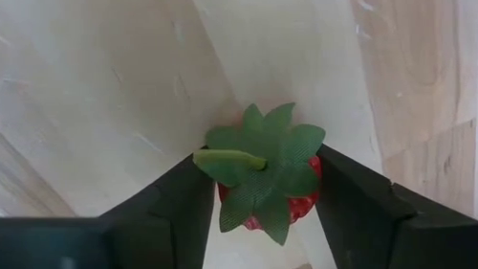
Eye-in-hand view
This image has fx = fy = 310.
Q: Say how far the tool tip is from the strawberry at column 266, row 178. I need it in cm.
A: Approximately 2.4 cm.
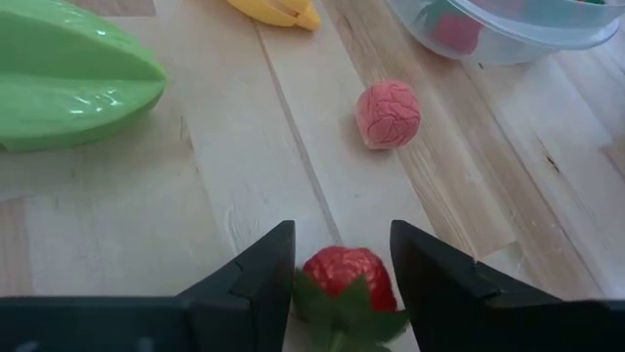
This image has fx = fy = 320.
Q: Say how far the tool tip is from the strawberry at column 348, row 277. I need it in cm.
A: Approximately 1.7 cm.
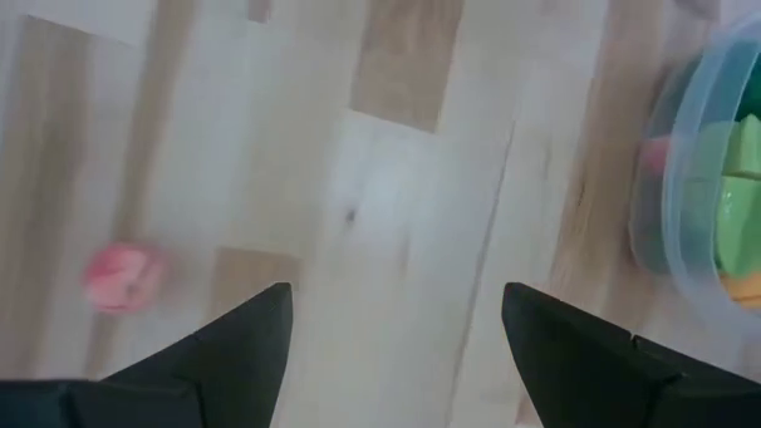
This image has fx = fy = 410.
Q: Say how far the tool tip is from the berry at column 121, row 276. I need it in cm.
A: Approximately 10.6 cm.
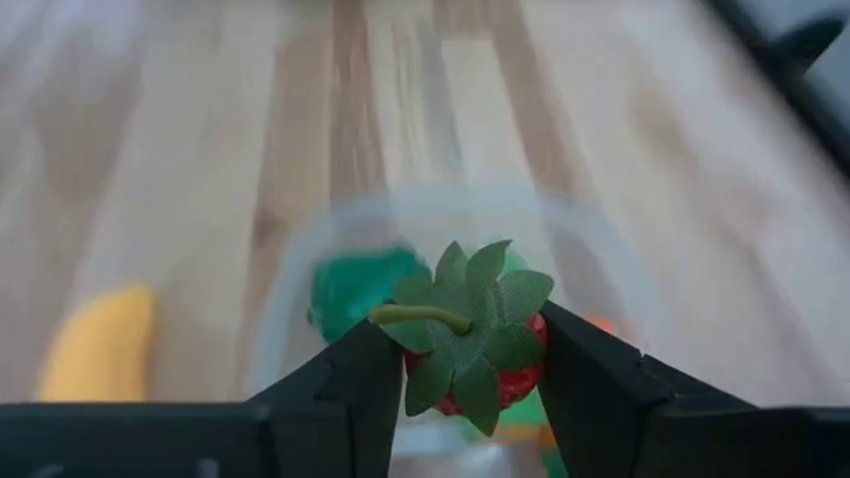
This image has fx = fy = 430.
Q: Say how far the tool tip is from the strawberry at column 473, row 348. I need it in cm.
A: Approximately 2.4 cm.
